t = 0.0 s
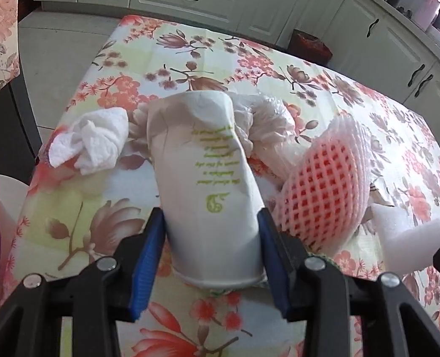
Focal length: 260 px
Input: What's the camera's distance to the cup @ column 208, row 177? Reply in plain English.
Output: The camera depth at the cup @ column 208, row 177 is 11.0 cm.
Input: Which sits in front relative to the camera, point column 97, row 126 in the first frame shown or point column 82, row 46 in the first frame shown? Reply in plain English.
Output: Between point column 82, row 46 in the first frame shown and point column 97, row 126 in the first frame shown, the nearer to the camera turns out to be point column 97, row 126 in the first frame shown.
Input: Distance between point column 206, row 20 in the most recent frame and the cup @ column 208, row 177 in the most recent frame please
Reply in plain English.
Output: Between point column 206, row 20 in the most recent frame and the cup @ column 208, row 177 in the most recent frame, the distance is 169.0 cm.
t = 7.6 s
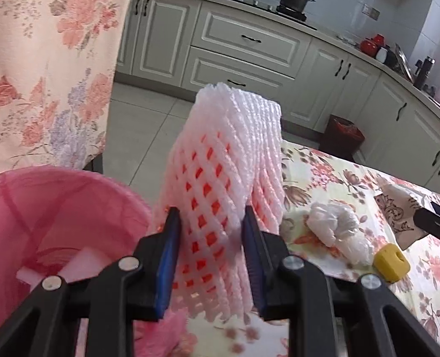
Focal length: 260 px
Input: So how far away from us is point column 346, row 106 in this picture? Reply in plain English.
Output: Point column 346, row 106 lies at roughly 170.1 cm from the camera.
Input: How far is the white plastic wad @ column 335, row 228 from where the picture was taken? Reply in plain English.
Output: The photo places the white plastic wad @ column 335, row 228 at a depth of 34.7 cm.
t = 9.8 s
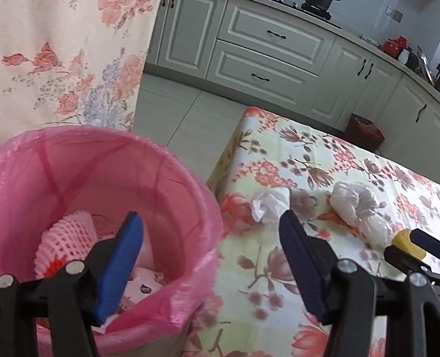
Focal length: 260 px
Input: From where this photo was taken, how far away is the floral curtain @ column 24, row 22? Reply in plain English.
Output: From the look of it, the floral curtain @ column 24, row 22 is 19.9 cm from the camera.
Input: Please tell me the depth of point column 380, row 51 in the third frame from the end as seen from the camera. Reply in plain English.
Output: The range from the camera to point column 380, row 51 in the third frame from the end is 101.9 cm.
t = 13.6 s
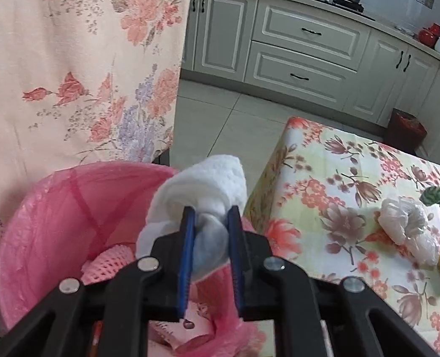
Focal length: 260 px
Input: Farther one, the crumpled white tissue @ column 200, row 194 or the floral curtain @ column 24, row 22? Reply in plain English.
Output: Checking the crumpled white tissue @ column 200, row 194 against the floral curtain @ column 24, row 22, the farther from the camera turns out to be the floral curtain.
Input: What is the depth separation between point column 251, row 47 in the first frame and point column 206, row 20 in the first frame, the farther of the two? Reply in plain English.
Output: The difference in camera distance, point column 206, row 20 in the first frame minus point column 251, row 47 in the first frame, is 103.7 cm.
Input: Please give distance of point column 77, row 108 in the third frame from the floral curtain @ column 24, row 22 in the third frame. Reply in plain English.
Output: Taking depth into account, point column 77, row 108 in the third frame and the floral curtain @ column 24, row 22 in the third frame are 19.8 cm apart.
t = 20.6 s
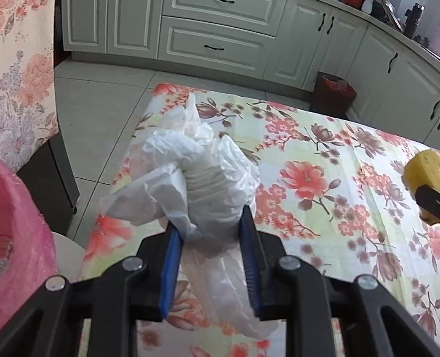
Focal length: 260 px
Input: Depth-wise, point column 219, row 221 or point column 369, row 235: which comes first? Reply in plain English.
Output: Between point column 219, row 221 and point column 369, row 235, the one more in the foreground is point column 219, row 221.
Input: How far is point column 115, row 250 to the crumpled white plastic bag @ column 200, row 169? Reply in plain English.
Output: The crumpled white plastic bag @ column 200, row 169 lies at a distance from point column 115, row 250 of about 18.7 cm.
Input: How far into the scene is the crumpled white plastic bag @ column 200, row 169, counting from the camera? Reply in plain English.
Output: The crumpled white plastic bag @ column 200, row 169 sits 10.8 cm from the camera.
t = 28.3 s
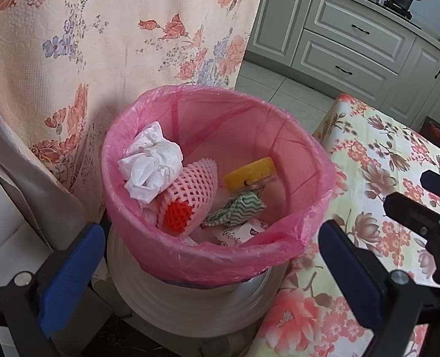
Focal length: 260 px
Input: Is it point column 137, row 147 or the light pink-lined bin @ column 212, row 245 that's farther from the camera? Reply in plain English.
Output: Checking point column 137, row 147 against the light pink-lined bin @ column 212, row 245, the farther from the camera turns out to be point column 137, row 147.
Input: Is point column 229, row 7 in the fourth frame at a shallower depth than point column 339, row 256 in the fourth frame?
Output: nope
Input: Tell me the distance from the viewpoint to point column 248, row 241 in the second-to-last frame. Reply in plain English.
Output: The camera depth at point column 248, row 241 in the second-to-last frame is 9.6 cm.
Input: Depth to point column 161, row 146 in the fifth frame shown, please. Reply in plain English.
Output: The photo places point column 161, row 146 in the fifth frame shown at a depth of 10.4 cm.
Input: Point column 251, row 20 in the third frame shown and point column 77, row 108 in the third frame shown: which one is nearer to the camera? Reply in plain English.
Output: Comparing how far point column 251, row 20 in the third frame shown and point column 77, row 108 in the third frame shown are from the camera, the nearer is point column 77, row 108 in the third frame shown.
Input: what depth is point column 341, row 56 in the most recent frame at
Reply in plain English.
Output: Seen from the camera, point column 341, row 56 in the most recent frame lies at a depth of 148.8 cm.
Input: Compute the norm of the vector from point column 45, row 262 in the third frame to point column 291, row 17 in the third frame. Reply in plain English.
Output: Measured point to point, point column 45, row 262 in the third frame and point column 291, row 17 in the third frame are 172.0 cm apart.
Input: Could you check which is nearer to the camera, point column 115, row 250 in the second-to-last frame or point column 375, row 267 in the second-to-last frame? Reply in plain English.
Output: Out of point column 115, row 250 in the second-to-last frame and point column 375, row 267 in the second-to-last frame, closest to the camera is point column 115, row 250 in the second-to-last frame.
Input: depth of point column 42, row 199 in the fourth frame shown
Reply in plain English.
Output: From the look of it, point column 42, row 199 in the fourth frame shown is 22.5 cm from the camera.
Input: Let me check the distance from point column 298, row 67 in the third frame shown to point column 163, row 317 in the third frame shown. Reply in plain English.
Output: The Euclidean distance from point column 298, row 67 in the third frame shown to point column 163, row 317 in the third frame shown measures 175.4 cm.
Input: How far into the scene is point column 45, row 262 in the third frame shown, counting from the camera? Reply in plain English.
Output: The z-distance from the camera to point column 45, row 262 in the third frame shown is 20.3 cm.
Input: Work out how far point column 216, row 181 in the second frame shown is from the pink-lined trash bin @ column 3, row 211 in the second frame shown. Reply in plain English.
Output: A straight line from point column 216, row 181 in the second frame shown to the pink-lined trash bin @ column 3, row 211 in the second frame shown would be 27.3 cm long.
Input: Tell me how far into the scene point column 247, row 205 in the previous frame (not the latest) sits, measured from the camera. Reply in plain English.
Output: The z-distance from the camera to point column 247, row 205 in the previous frame (not the latest) is 11.4 cm.
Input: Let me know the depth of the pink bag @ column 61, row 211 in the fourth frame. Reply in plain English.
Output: The pink bag @ column 61, row 211 in the fourth frame sits 25.7 cm from the camera.
